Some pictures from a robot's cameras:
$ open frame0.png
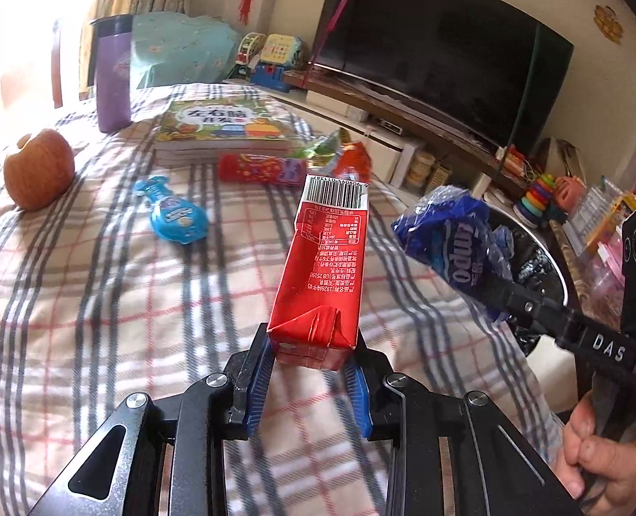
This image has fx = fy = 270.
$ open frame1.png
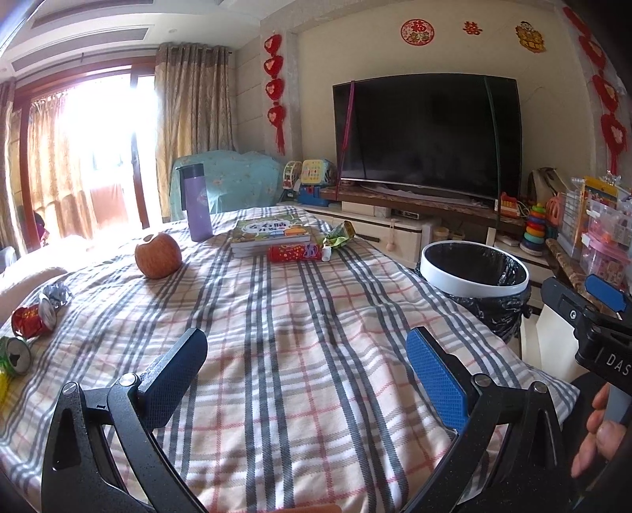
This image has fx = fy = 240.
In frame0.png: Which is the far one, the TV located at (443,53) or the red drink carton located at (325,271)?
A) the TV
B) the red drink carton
A) the TV
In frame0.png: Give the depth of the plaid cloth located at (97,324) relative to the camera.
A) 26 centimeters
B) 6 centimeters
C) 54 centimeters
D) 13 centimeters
D) 13 centimeters
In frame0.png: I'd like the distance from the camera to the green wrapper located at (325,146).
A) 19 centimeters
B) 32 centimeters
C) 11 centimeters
B) 32 centimeters
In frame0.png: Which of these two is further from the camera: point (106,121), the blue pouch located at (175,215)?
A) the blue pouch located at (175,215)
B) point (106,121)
B) point (106,121)
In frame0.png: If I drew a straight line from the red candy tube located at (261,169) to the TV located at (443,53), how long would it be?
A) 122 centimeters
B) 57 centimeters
A) 122 centimeters
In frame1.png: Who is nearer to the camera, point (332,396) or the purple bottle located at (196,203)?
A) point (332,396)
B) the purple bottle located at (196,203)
A) point (332,396)
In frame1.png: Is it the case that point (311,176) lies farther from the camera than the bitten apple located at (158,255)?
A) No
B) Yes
B) Yes
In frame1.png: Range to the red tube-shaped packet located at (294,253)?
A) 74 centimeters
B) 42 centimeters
B) 42 centimeters
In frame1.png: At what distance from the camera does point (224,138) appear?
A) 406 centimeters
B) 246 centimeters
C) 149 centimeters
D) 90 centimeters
B) 246 centimeters
